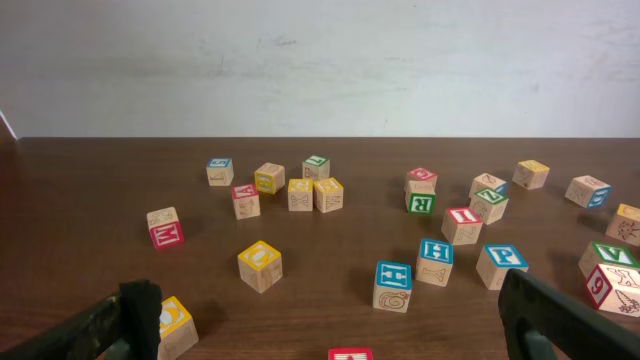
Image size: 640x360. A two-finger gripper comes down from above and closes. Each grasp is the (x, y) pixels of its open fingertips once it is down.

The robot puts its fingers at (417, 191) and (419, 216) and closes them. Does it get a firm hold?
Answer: No

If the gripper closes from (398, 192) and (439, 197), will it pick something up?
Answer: Yes

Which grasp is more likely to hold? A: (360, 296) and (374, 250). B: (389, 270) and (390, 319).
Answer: B

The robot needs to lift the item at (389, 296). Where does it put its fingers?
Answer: [[361, 287], [419, 298]]

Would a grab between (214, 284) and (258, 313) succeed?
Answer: No

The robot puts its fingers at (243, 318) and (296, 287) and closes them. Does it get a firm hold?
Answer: No

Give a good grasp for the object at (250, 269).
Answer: [[229, 271], [279, 291]]

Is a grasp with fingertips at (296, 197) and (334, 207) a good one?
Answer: No

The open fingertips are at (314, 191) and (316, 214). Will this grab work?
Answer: Yes

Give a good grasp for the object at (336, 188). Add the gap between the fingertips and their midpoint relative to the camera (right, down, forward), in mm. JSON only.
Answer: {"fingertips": [[280, 204], [348, 198]], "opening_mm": 89, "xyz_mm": [-7, 27, 424]}

